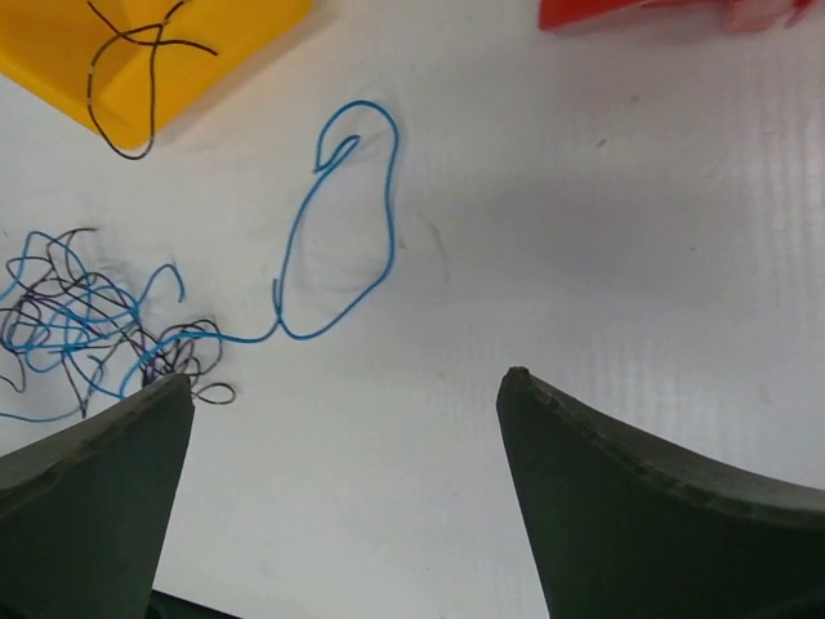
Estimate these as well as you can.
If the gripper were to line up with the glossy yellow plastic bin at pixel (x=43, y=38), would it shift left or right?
Left
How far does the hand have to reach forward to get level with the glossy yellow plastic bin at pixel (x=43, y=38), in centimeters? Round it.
Approx. 16 centimeters
